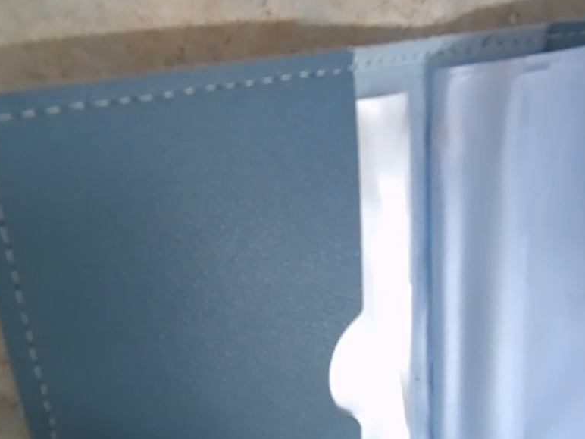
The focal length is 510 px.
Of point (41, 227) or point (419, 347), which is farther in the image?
point (419, 347)

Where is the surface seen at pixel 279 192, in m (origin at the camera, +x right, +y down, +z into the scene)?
(-0.003, -0.004, 0.085)

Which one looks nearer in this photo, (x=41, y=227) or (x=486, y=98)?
(x=41, y=227)

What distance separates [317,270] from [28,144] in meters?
0.051

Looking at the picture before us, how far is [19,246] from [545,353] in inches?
3.98

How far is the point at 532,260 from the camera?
0.103 m

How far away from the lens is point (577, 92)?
101 millimetres

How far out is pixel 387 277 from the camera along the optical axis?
9.8cm

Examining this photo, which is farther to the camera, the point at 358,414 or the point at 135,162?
the point at 358,414

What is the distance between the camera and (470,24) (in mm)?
103

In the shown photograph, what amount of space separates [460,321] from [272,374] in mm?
39

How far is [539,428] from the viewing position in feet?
0.369

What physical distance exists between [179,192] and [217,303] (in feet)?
0.062

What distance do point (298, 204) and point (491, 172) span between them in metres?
0.035

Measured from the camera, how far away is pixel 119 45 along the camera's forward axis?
0.242 ft

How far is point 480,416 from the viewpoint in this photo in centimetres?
10.8

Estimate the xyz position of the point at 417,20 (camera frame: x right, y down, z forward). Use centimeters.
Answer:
(2.1, -3.3, 9.7)

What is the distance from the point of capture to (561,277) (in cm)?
10.8

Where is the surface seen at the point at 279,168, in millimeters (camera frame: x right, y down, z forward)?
(-3, -7, 84)

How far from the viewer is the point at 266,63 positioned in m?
0.081
